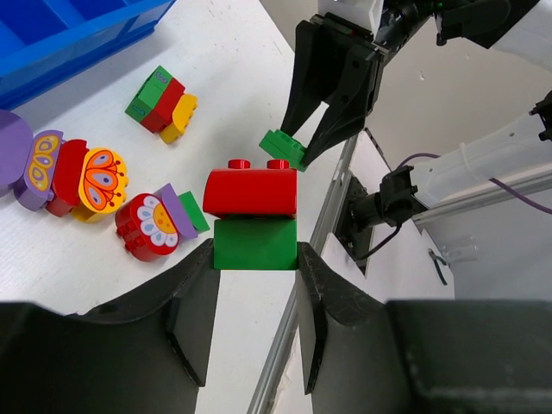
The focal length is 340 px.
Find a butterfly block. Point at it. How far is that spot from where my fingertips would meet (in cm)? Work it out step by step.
Where the fingertips would meet: pixel (257, 248), depth ≈ 14.9 cm
Butterfly block: pixel (104, 180), depth ≈ 29.8 cm
Ahead = object depth - fingertip depth = 29.8 - 14.9 = 14.9 cm
Right of the fingertips ≈ -14.1 cm
Down from the fingertips ≈ -4.3 cm
Distance = sqrt(ahead^2 + right^2 + down^2) = sqrt(14.9^2 + (-14.1)^2 + (-4.3)^2) = 21.0 cm
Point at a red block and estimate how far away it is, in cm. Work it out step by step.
Position in the image: (240, 189)
Edges: (205, 188), (296, 188)
Apparent size = 296 - 205 = 91 px
Real size ≈ 3.1 cm
Depth = focal length * real size / apparent size = 340 * 3.1 / 91 = 11.6 cm
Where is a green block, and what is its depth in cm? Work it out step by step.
Position in the image: (250, 243)
Edges: (214, 244), (296, 244)
Apparent size = 296 - 214 = 82 px
Real size ≈ 3.1 cm
Depth = focal length * real size / apparent size = 340 * 3.1 / 82 = 12.9 cm
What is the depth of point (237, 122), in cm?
51.5
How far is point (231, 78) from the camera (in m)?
0.539
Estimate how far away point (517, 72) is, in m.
0.696
